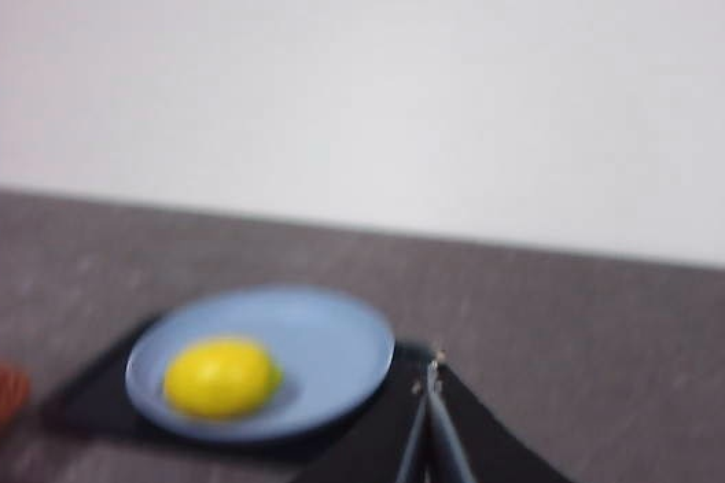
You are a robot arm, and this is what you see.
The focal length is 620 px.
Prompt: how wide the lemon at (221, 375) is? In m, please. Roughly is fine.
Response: Just about 0.08 m.

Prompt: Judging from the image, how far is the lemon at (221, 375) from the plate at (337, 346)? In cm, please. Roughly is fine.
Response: Looks like 13 cm.

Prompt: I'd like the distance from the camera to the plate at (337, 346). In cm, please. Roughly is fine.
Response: 53 cm.

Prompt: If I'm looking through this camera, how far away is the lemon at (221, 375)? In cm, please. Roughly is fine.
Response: Close to 42 cm.

